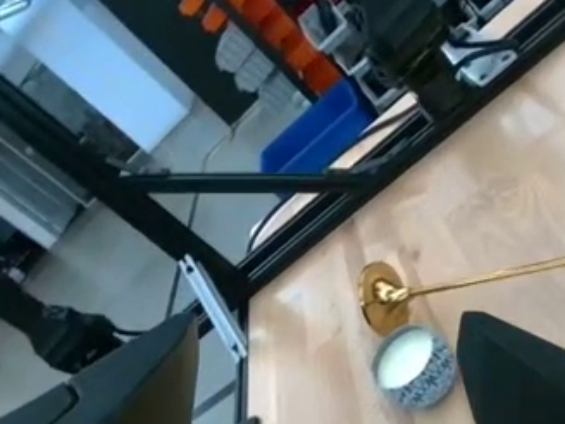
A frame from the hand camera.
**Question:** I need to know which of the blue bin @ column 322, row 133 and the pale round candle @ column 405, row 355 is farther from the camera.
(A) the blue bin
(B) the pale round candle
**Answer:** A

